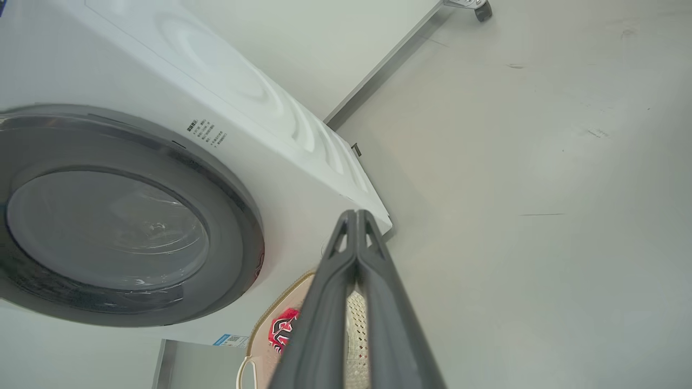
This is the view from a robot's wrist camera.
The surface at column 54, row 374 — depth, in inches?
26.9
